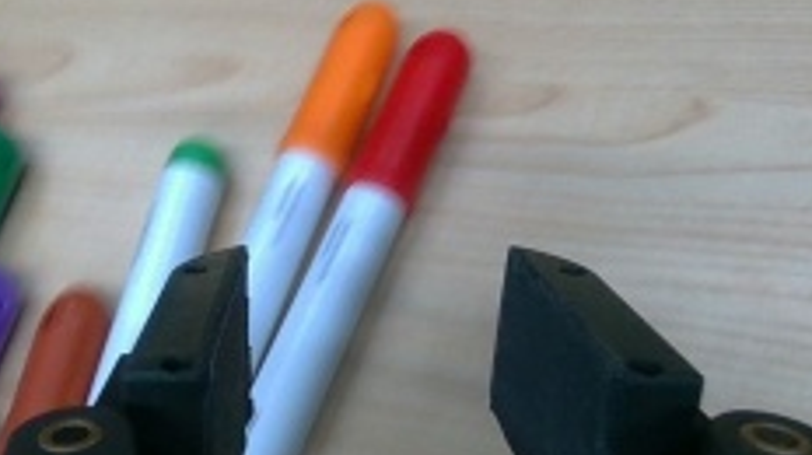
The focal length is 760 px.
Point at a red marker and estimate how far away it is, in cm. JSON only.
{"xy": [355, 264], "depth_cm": 16.4}
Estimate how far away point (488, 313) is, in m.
0.169
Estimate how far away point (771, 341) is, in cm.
15.6
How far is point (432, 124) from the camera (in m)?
0.176
